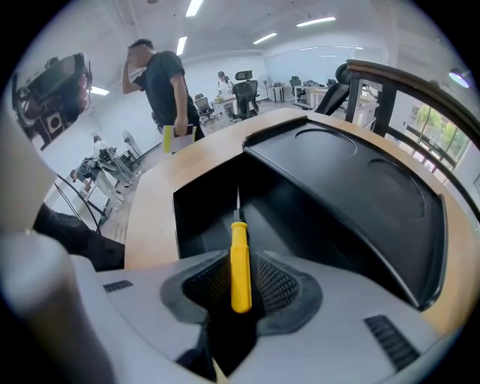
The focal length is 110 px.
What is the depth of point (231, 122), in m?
2.535
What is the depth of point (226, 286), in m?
0.095
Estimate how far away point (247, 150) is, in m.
0.144
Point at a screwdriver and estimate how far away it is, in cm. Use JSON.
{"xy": [239, 276], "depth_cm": 9.7}
